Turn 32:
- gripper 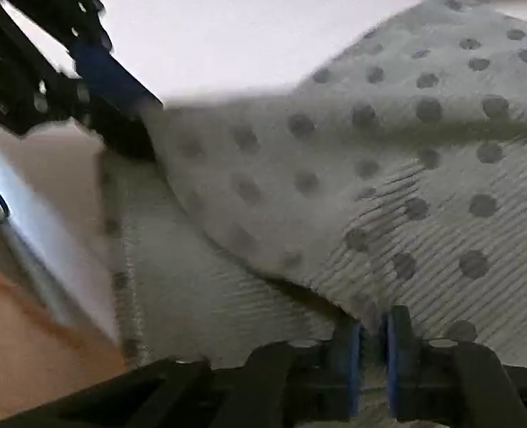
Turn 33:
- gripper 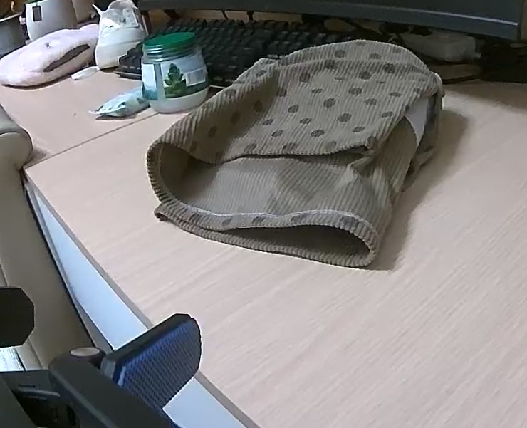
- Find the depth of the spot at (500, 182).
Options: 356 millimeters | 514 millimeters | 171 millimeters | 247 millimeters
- 356 millimeters
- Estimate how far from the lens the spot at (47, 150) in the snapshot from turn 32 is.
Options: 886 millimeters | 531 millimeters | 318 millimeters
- 318 millimeters
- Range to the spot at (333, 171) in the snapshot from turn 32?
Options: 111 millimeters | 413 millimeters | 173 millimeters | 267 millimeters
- 173 millimeters
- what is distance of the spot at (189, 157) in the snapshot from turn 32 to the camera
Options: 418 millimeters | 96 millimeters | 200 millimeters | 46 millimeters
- 200 millimeters
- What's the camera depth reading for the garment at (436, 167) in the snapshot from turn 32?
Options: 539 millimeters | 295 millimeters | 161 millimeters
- 161 millimeters
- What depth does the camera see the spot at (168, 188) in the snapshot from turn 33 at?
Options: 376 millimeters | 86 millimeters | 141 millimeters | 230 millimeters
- 376 millimeters
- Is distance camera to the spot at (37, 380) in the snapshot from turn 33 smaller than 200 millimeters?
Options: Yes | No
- Yes
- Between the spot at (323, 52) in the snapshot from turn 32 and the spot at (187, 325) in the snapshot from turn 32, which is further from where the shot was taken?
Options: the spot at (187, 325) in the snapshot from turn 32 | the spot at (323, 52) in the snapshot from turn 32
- the spot at (323, 52) in the snapshot from turn 32
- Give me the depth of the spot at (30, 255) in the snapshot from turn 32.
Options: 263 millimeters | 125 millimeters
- 263 millimeters
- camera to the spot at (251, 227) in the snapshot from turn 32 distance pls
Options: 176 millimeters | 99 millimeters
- 176 millimeters
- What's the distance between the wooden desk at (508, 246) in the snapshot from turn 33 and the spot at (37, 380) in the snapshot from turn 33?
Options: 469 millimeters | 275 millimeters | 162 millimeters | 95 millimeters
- 275 millimeters
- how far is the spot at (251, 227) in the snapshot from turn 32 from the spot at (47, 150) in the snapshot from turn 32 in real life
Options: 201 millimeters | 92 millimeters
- 201 millimeters
